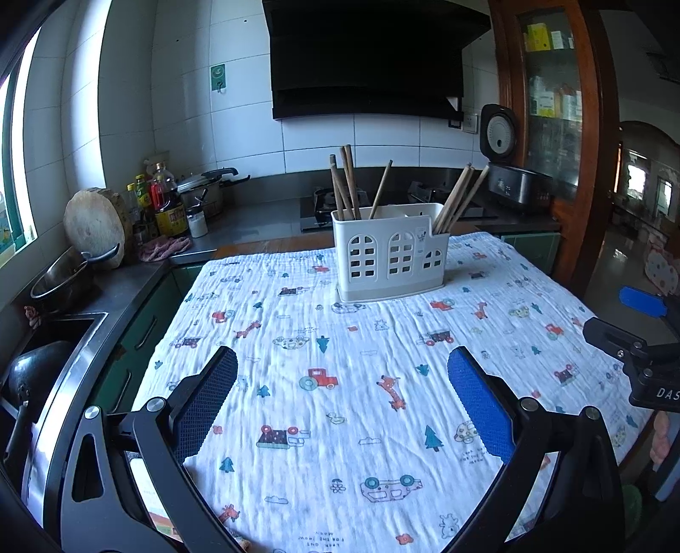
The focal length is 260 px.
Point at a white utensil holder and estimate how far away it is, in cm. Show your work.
Position in the image: (390, 256)
Endpoints: (388, 205), (396, 297)
Size in the image = √((396 - 388)² + (297 - 205)²) = 92 px
Actual size ≈ 15.6 cm
Depth = focal length × actual size / size in the image = 260 × 15.6 / 92 = 44.1 cm
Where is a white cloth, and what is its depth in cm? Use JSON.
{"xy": [343, 440], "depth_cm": 22.8}
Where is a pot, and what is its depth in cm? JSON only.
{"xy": [199, 181], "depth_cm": 88.3}
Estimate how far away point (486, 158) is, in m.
1.210
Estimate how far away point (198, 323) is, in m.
0.399
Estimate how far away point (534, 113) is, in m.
0.888
